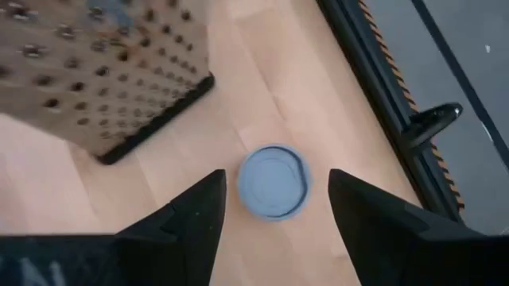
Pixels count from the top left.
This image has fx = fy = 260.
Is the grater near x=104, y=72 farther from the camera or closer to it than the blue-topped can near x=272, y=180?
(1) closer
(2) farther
1
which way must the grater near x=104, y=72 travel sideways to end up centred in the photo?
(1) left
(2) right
2
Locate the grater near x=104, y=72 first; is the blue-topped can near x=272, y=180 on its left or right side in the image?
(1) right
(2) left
1
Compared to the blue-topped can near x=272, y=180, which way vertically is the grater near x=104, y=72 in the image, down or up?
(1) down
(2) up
2
